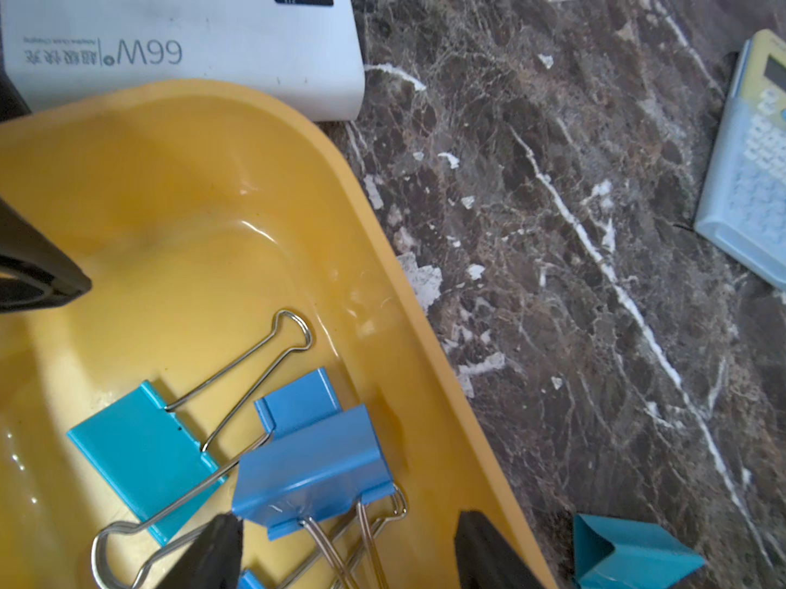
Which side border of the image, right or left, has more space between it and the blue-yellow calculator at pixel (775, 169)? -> Left.
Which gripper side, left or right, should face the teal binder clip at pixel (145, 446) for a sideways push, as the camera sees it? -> Left.
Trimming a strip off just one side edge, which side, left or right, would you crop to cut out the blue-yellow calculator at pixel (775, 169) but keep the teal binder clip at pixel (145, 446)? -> Right.
